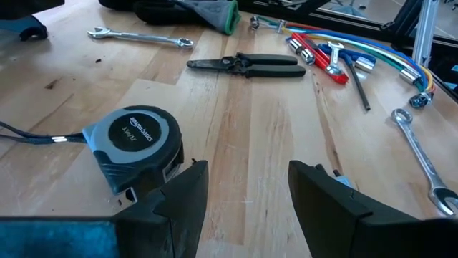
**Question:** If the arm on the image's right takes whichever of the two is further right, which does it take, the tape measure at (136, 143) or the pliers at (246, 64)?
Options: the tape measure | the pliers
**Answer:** the pliers

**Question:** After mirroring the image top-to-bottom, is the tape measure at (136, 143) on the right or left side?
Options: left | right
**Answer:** left

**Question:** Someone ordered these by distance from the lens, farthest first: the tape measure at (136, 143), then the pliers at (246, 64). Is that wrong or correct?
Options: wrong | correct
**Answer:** wrong

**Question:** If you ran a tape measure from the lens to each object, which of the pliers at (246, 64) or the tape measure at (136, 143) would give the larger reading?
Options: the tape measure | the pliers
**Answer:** the pliers

